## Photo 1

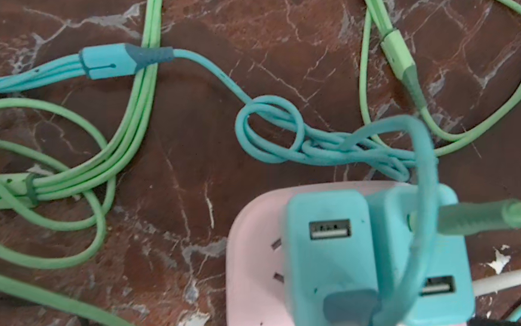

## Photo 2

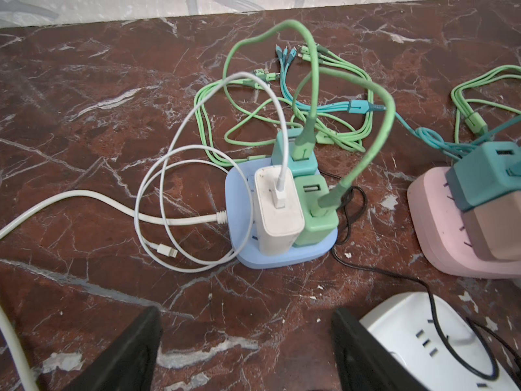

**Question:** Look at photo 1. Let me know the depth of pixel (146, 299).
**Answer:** 7.4 inches from the camera.

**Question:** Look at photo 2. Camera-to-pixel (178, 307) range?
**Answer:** Maybe 7.6 inches.

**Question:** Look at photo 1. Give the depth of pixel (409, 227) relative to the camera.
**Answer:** Close to 4.9 inches.

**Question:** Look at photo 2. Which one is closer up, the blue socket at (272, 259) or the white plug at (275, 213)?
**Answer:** That would be the white plug.

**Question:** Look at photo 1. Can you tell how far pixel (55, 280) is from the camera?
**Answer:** 7.3 inches or so.

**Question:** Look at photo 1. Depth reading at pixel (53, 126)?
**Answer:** Depth: 7.7 inches.

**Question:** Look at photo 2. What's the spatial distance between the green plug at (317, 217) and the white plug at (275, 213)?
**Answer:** It comes to 1.3 inches.

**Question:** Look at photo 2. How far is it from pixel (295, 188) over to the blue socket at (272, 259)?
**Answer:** ~2.4 inches

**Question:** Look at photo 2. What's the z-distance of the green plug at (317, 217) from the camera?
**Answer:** I'd say 6.1 inches.

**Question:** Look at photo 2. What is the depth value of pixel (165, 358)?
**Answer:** It's roughly 7.0 inches from the lens.

